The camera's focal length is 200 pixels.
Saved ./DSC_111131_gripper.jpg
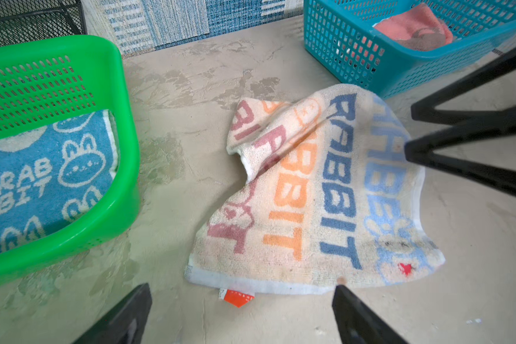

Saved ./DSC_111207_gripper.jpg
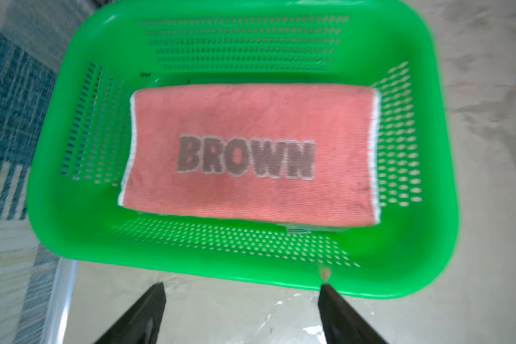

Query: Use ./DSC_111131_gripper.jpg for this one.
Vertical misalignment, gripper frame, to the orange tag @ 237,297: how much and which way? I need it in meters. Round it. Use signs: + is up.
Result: -0.11
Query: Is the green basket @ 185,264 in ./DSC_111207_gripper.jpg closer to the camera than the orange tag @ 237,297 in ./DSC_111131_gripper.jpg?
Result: yep
